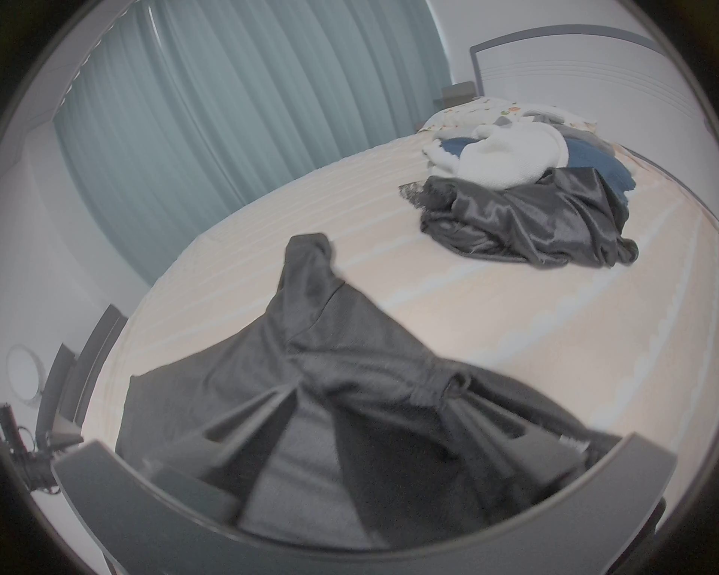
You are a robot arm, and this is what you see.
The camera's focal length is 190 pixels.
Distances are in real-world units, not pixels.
Q1. What distance separates point (509, 295) from point (355, 113)? Reply in plain English.
A1. ~144.4 centimeters

Q2. How far off is point (388, 204) from whoever took this picture? Reply in plain English.
A2. About 30.7 centimeters.

Q3. What's the camera's distance to point (327, 270)? Reply in plain English.
A3. 19.7 centimeters, roughly.

Q4. What's the as-the-crow-flies distance from point (388, 204) to point (327, 270)? Reply in plain English.
A4. It's about 18.3 centimeters.

